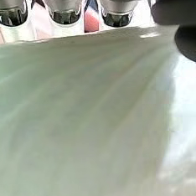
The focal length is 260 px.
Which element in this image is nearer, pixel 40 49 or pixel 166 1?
pixel 166 1

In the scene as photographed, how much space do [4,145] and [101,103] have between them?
0.151 feet

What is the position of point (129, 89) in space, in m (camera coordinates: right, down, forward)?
(0.015, -0.003, 0.125)

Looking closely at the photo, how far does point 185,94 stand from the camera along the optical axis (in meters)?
0.125

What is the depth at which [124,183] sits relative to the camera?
0.112m

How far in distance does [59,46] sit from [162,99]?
55 mm

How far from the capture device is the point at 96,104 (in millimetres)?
121

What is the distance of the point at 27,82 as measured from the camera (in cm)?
11.8

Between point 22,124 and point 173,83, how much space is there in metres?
0.072

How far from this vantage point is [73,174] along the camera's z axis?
10.9cm

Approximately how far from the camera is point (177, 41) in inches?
3.01

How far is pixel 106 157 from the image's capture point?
0.374ft

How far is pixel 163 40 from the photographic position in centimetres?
13.3

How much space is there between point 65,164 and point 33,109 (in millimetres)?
28

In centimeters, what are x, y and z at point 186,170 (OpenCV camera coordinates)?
(3.9, 3.2, 11.3)

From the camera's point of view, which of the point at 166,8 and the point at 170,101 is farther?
the point at 170,101

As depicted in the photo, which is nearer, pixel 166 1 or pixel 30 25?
pixel 166 1

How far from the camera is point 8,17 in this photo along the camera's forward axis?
0.121 metres

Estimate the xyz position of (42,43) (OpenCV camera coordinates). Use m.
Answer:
(-0.026, -0.025, 0.128)
